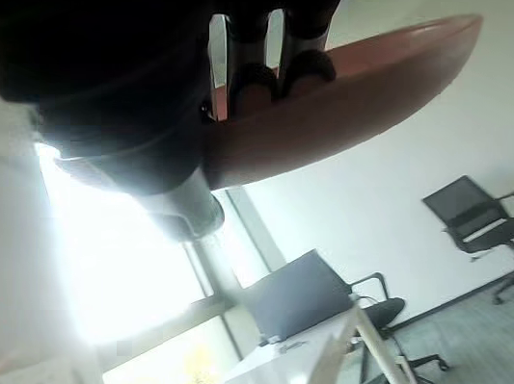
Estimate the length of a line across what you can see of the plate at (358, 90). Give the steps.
Actual size ≈ 8.8 cm
Edge pixels: (205, 162), (478, 34)
Size in pixels = √((478 - 205)² + (162 - 34)²) = 302 px
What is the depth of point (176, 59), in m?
0.059
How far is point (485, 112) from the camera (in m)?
1.769
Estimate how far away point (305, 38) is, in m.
0.095
